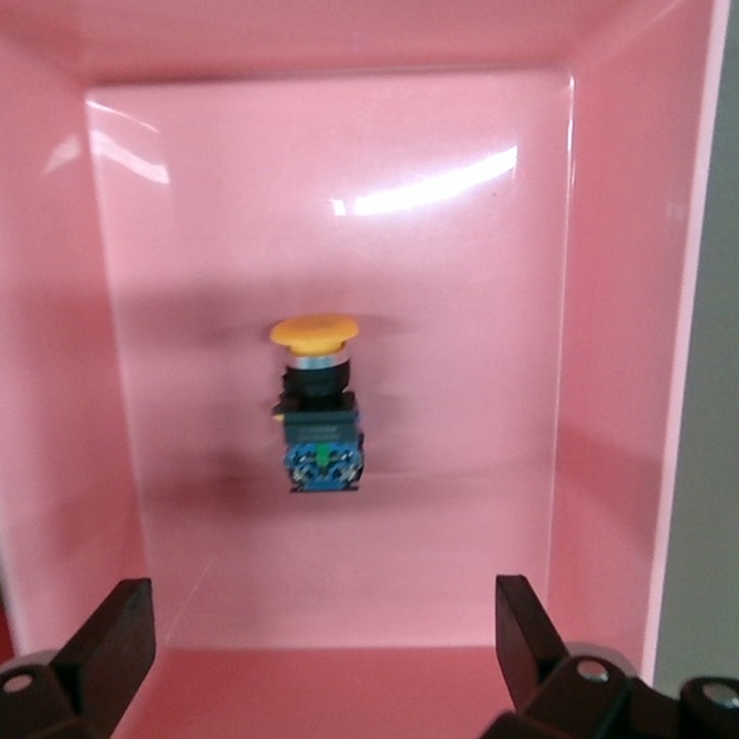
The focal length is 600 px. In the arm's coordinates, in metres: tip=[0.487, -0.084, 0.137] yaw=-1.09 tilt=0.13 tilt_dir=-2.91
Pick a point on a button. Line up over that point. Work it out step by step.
Button: at (317, 404)
Where the gripper would land: (345, 446)
Error right in the image ≈ -0.012 m
Error up in the image ≈ 0.020 m
Image right, in the arm's axes = (cos(yaw), sin(yaw)) = (cos(-1.09), sin(-1.09)) = (0.462, -0.887)
Image up, in the arm's axes = (-sin(yaw), cos(yaw)) = (0.887, 0.462)
Move = error right · image right + error up · image up = -0.012 · (0.462, -0.887) + 0.020 · (0.887, 0.462) = (0.012, 0.020) m
New position = tip + move = (0.487, -0.084) + (0.012, 0.020) = (0.499, -0.064) m
Distance to move = √(0.012² + 0.020²) = 0.023 m
Lined up to begin with (within 0.02 m)? 0.023 ≥ 0.02, so no
